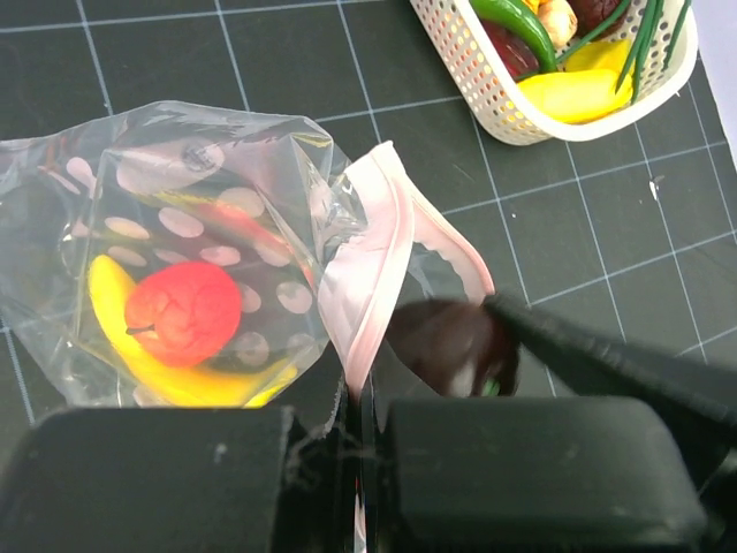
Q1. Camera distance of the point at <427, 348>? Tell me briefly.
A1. Roughly 0.158 m.

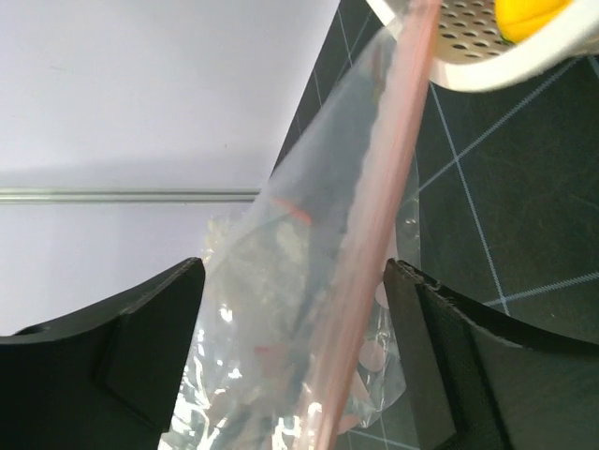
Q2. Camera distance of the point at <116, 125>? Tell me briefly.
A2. Roughly 0.670 m.

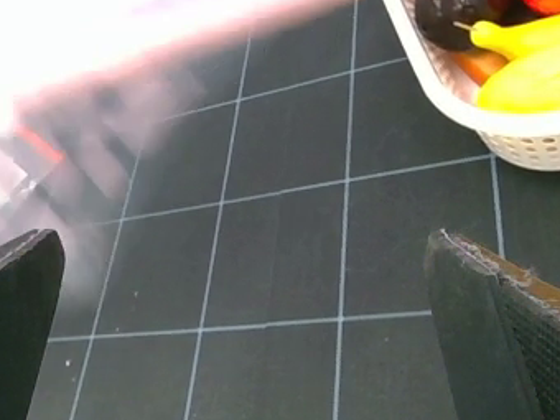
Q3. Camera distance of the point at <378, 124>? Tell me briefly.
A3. Roughly 0.493 m.

